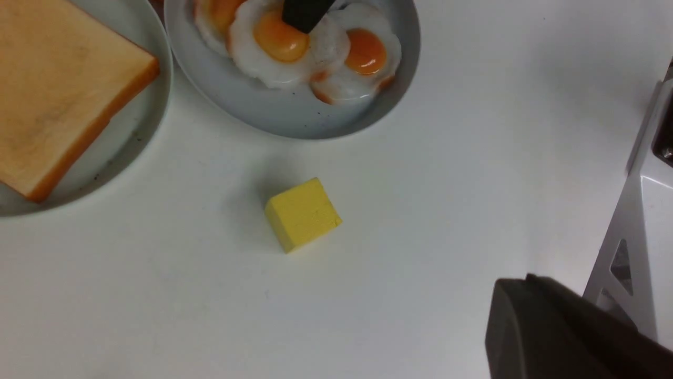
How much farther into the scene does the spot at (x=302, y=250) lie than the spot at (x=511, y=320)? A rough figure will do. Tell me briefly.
23 centimeters.
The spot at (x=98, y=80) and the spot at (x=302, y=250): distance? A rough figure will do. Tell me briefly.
Estimated: 17 centimeters.
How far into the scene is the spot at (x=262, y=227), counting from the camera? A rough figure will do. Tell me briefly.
33 centimeters, roughly.
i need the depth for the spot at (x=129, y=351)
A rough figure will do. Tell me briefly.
Roughly 29 centimeters.
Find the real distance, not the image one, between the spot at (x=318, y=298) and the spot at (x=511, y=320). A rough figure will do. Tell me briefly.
Roughly 23 centimeters.
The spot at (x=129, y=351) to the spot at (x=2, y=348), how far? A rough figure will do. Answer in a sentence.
That's roughly 7 centimeters.
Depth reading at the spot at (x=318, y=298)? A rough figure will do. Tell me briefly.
Estimated at 32 centimeters.
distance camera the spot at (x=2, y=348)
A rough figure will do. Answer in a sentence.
It's about 27 centimeters away.
